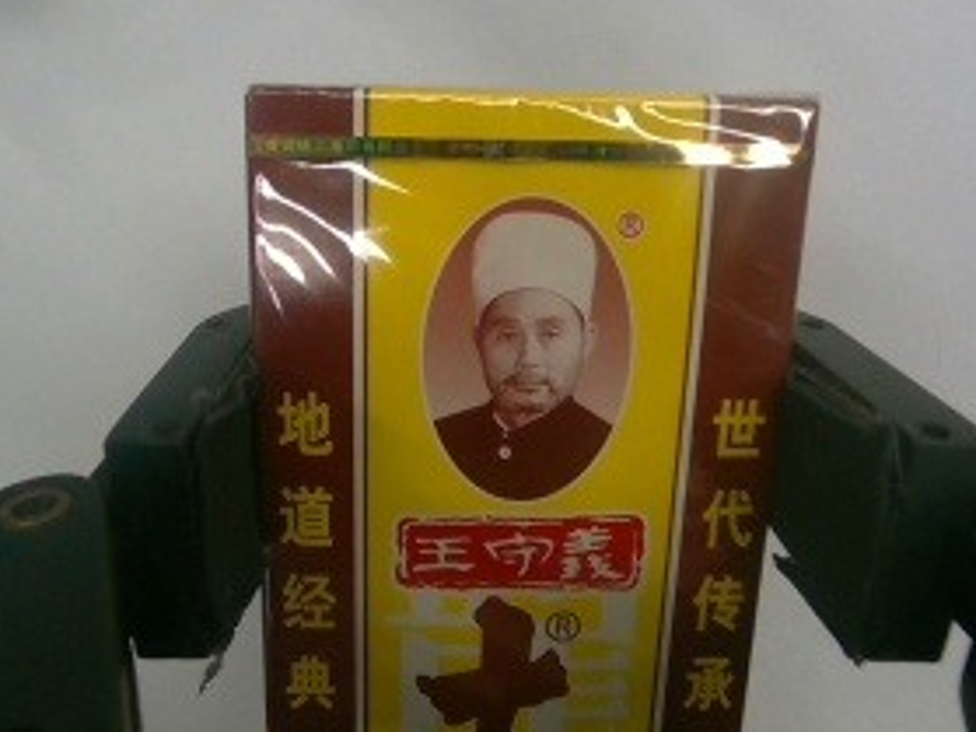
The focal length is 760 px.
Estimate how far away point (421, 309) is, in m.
0.079
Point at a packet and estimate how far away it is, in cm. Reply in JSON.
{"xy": [526, 250], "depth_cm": 7.8}
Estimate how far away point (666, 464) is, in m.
0.082
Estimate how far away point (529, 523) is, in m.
0.083
